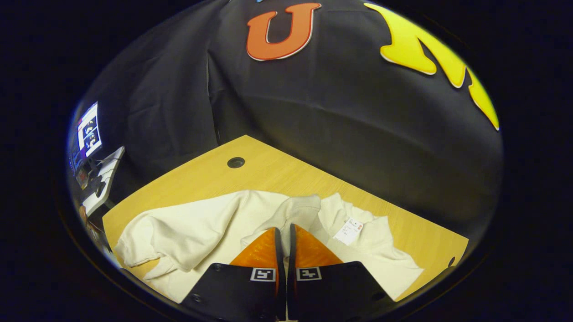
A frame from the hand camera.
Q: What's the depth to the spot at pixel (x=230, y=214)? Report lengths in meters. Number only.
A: 0.263
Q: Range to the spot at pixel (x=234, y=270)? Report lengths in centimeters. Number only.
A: 5.5
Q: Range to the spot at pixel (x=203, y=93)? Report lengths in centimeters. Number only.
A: 58.3
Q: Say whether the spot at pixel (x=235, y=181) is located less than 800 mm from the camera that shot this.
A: yes
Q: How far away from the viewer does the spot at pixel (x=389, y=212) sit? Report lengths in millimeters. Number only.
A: 269
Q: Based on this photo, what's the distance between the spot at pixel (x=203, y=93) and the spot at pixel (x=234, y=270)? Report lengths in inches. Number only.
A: 31.8
